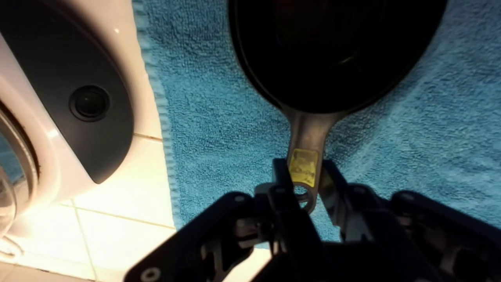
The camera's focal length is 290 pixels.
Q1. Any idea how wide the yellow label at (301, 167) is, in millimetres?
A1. I'd put it at 15 millimetres.

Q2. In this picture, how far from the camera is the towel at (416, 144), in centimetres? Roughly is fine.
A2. About 20 centimetres from the camera.

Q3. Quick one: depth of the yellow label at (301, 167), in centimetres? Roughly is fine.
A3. Depth: 16 centimetres.

